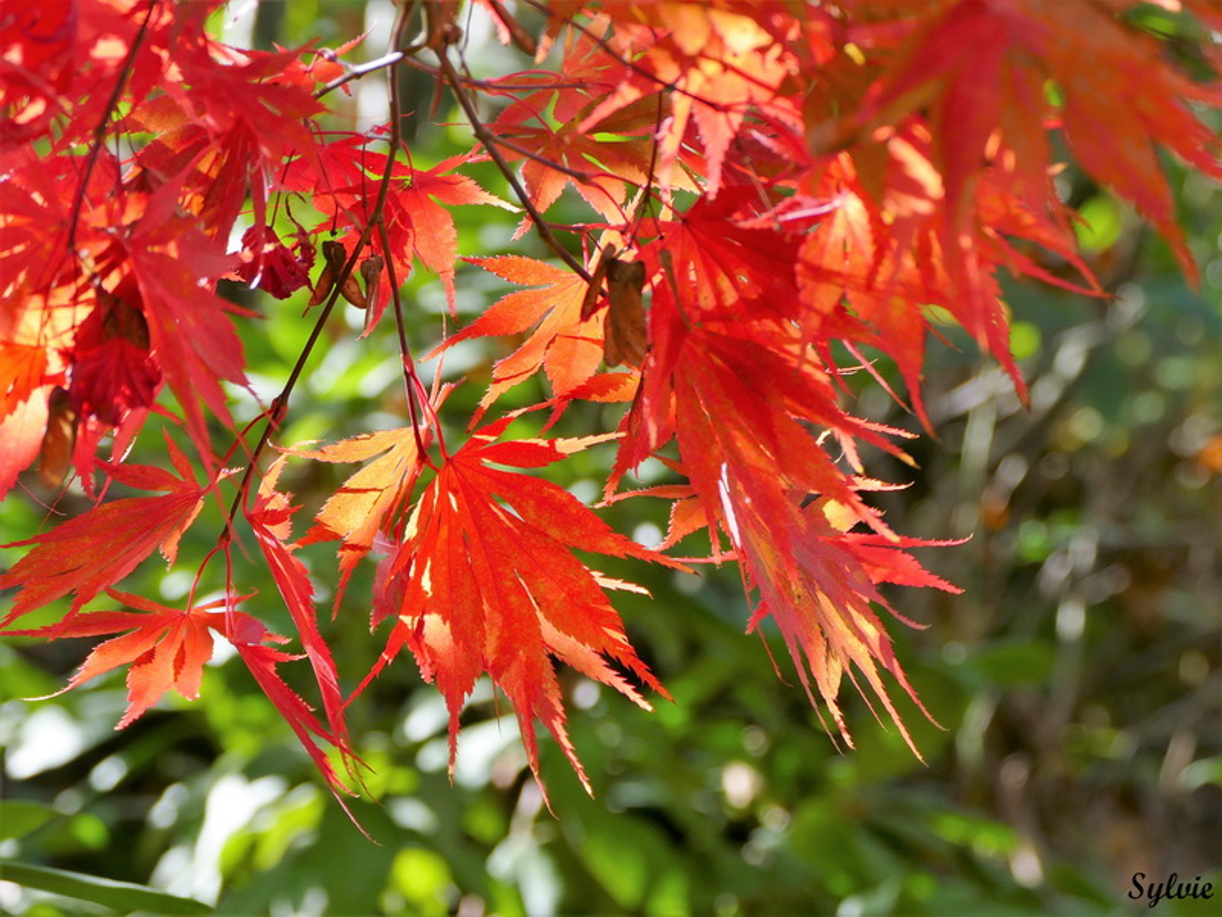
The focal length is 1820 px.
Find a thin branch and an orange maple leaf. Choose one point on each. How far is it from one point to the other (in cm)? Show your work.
Thin branch: pixel (506, 170), depth ≈ 35.6 cm
Orange maple leaf: pixel (509, 586), depth ≈ 37.8 cm
Gap in the image plane ≈ 8.3 cm
Depth gap = 37.8 − 35.6 = 2.2 cm
Straight-line distance = √(gap in the image plane² + depth gap²) = √(8.3² + 2.2²) = 8.6 cm
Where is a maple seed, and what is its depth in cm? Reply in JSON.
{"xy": [625, 315], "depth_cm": 33.7}
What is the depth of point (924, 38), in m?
0.271
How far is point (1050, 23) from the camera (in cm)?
26.9
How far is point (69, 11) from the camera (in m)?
0.313
